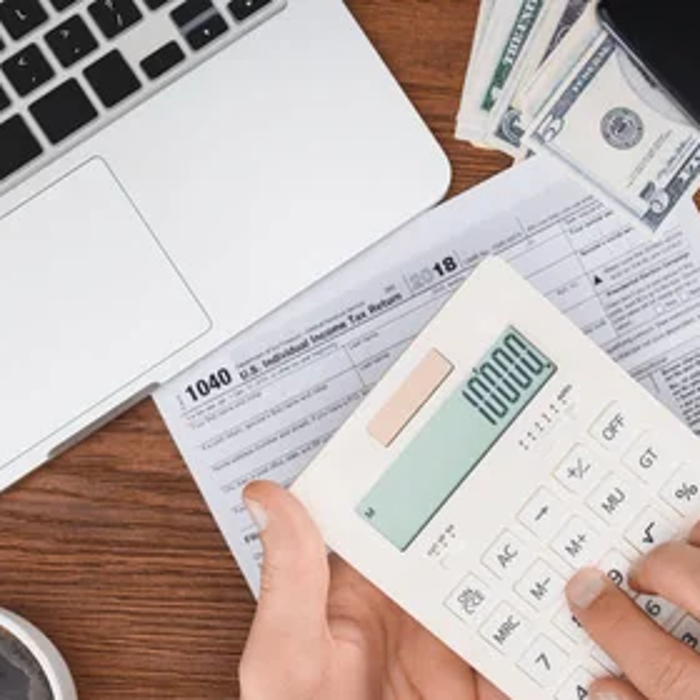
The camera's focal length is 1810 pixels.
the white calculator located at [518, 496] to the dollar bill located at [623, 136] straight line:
14 centimeters
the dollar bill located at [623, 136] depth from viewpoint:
65 centimeters
